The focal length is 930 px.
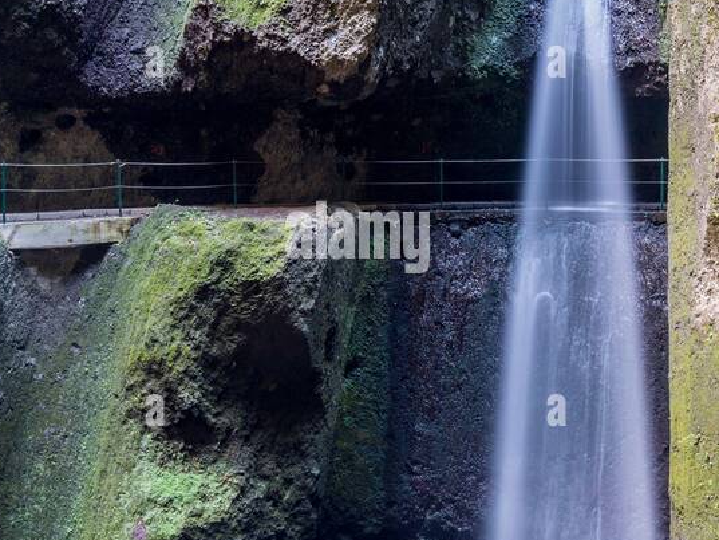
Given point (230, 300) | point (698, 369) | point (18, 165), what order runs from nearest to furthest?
point (698, 369) < point (230, 300) < point (18, 165)

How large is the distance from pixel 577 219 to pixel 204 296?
4792 mm

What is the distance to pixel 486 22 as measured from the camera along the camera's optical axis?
1285 cm

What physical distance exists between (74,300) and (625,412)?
664cm

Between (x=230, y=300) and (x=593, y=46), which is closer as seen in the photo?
(x=230, y=300)

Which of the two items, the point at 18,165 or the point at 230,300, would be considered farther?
the point at 18,165

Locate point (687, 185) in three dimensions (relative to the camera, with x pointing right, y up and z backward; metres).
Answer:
(3.03, 0.77, -8.66)

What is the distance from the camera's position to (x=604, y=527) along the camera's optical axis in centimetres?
1092

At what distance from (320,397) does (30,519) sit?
3.44 metres

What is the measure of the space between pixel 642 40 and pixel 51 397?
342 inches

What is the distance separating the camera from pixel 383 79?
11182mm

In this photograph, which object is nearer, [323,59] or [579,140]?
[323,59]

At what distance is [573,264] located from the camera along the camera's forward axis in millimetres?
11521

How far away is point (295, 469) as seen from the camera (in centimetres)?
1080

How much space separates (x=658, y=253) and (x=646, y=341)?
1.06 meters

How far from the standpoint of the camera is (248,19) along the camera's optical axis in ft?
35.3

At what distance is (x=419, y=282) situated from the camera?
12.3 m

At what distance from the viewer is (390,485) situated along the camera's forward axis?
12040 millimetres

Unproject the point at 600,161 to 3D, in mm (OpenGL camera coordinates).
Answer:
(3292, 1470, -12812)

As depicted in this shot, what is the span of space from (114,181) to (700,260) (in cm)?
818

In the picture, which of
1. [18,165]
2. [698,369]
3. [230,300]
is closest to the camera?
[698,369]

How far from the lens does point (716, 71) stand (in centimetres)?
814

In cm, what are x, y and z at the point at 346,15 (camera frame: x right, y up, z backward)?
(-14, 277, -1032)
